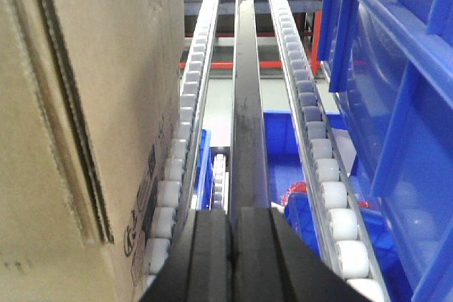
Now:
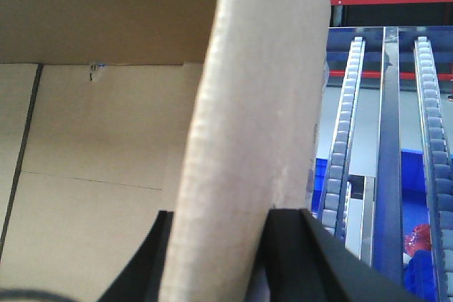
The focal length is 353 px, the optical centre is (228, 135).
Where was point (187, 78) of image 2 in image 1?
out of view
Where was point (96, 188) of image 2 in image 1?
out of view
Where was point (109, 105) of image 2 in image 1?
out of view
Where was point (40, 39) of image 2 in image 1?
out of view
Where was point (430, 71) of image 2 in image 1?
[282, 2]
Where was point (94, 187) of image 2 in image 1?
out of view
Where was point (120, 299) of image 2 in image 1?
on the gripper
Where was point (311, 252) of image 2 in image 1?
on the gripper
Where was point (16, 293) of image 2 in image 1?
out of view
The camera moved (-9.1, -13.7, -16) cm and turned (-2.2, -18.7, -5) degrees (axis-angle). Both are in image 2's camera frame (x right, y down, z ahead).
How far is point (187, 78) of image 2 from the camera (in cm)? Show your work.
Match in image 1: out of view, so can't triangulate
Depth by eye ≈ 36.2 cm
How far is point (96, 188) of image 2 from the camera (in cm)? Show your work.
Match in image 1: out of view, so can't triangulate
Depth by eye ≈ 36.9 cm
